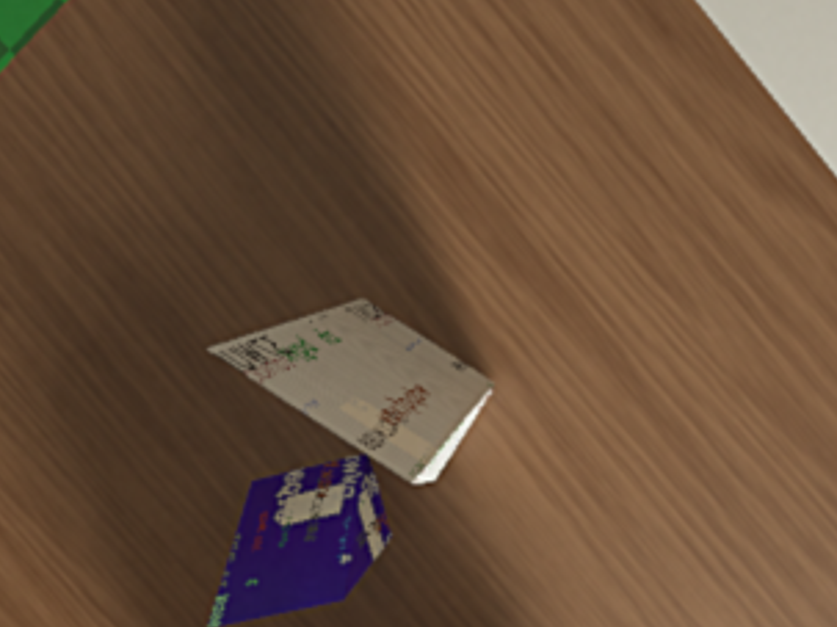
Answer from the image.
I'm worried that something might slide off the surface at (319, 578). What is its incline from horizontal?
63°.
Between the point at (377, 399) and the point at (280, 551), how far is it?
0.11 meters.
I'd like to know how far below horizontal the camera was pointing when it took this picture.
77°.
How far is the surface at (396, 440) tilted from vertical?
0°.
